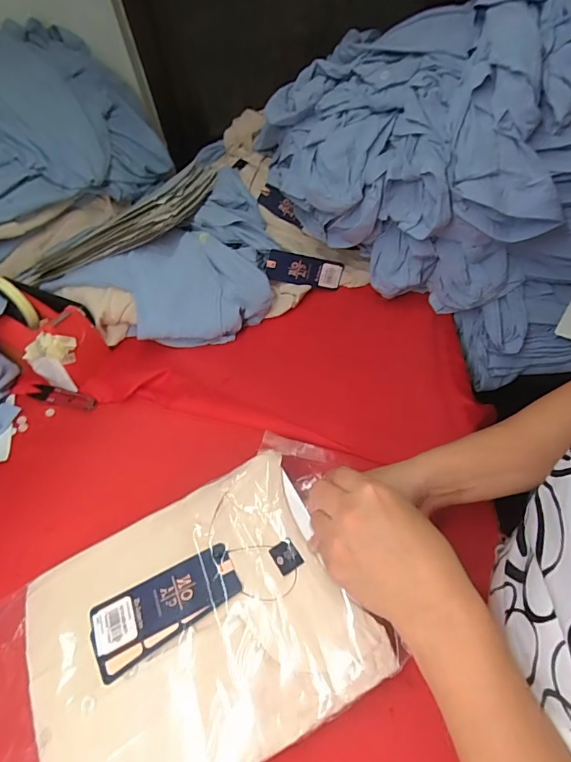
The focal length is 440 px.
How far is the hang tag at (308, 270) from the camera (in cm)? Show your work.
Edge pixels: (264, 263), (341, 279)
True span ≈ 12.0 cm
Apparent span = √((341 - 264)² + (279 - 263)²) = 79 px
Depth = focal length · true span / apparent span = 440 · 12.0 / 79 = 66.8 cm
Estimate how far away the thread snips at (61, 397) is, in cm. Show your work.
Edge pixels: (28, 393), (93, 409)
True span ≈ 8.9 cm
Apparent span = √((93 - 28)² + (409 - 393)²) = 67 px
Depth = focal length · true span / apparent span = 440 · 8.9 / 67 = 58.4 cm
